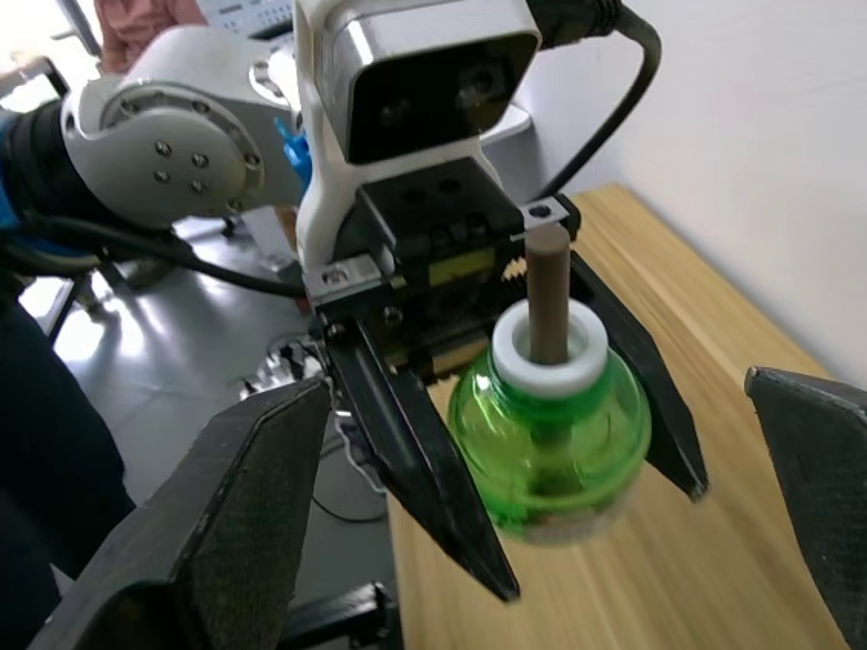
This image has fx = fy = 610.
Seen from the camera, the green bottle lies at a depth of 4.7 inches.
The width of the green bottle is 1.6 inches.
